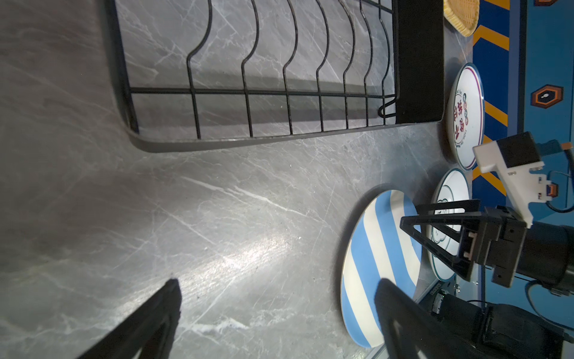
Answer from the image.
Q1. Judging by the image, which way, down or up, should the dish rack at <417, 99> go to reach the striped plate at <383, 253>?
A: up B: down
A1. B

Q2. which way do i move the gripper sideways to get away from the dish rack at <417, 99>?
A: left B: right
A2. A

Q3. Does forward motion of 7 cm put the gripper's fingertips on the near side of the point level with the striped plate at <383, 253>?
A: No B: Yes
A3. B

Q4. Does shifting the striped plate at <383, 253> leftward increase its distance from the gripper?
A: Yes B: No
A4. B

Q5. i'm wondering: would 30 cm forward leave the fingertips short of the dish rack at <417, 99>?
A: Yes B: No
A5. B

